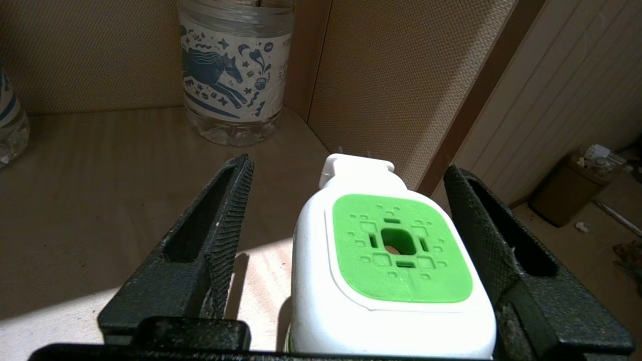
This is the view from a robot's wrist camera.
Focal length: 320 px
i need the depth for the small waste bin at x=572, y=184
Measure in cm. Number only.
130.9

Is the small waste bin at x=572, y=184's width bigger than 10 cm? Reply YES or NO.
YES

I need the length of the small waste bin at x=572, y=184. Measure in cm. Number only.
27.6

